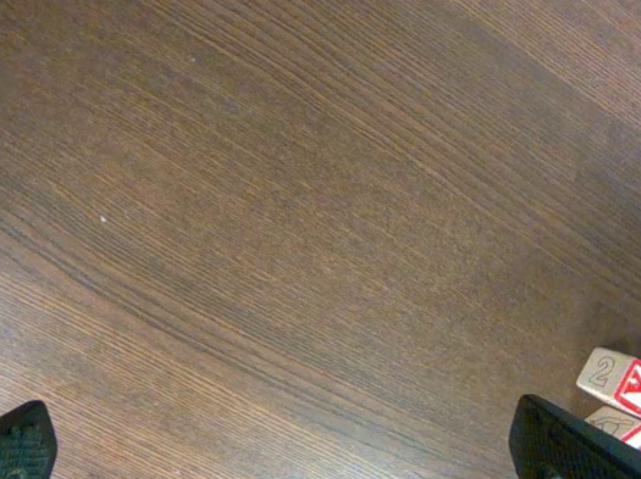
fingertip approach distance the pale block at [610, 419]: 15.8 centimetres.
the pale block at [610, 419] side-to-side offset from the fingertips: Right 21.5 centimetres.
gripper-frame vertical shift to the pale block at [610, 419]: Down 15.7 centimetres.
